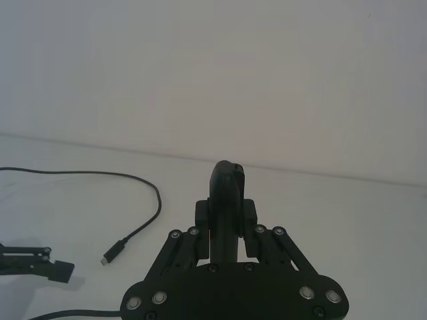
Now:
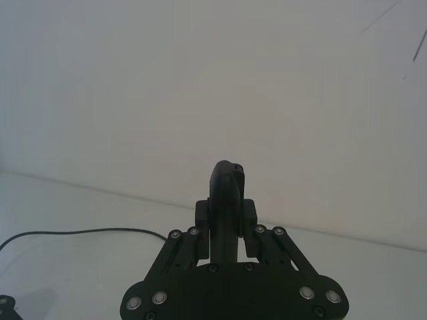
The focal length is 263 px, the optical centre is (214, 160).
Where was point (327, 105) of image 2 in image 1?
[299, 44]
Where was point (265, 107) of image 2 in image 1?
[239, 47]
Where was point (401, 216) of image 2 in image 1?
[363, 151]
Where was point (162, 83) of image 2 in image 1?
[134, 23]
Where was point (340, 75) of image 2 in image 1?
[312, 13]
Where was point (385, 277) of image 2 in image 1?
[346, 200]
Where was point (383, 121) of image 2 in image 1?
[349, 59]
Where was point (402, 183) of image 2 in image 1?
[364, 119]
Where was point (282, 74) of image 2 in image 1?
[256, 12]
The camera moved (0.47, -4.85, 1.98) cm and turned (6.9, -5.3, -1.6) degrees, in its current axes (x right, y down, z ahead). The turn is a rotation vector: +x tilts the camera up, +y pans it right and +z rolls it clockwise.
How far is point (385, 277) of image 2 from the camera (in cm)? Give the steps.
Match in image 1: (346, 200)
Lens distortion: small
Without the rotation = (346, 200) rotated by (-6.9, 5.3, 1.6) degrees = (381, 241)
Parallax in y = 241 - 277 = -36 px
Pixels from centre = 241 - 160 = 81 px
Depth = (focal length · move down - pixels from centre · move ahead) / parallax = (263 · (-4.85) - 81 · 1.98) / (-36) = (-1275.55 - 160.38) / (-36) = -1435.93 / (-36) = 39.9 cm
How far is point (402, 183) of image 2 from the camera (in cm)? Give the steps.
Match in image 1: (364, 119)
Lens distortion: small
Without the rotation = (364, 119) rotated by (-6.9, 5.3, 1.6) degrees = (397, 154)
Parallax in y = 154 - 183 = -29 px
Pixels from centre = 154 - 160 = -6 px
Depth = (focal length · move down - pixels from centre · move ahead) / parallax = (263 · (-4.85) - (-6) · 1.98) / (-29) = (-1275.55 - (-11.88)) / (-29) = -1263.67 / (-29) = 43.6 cm
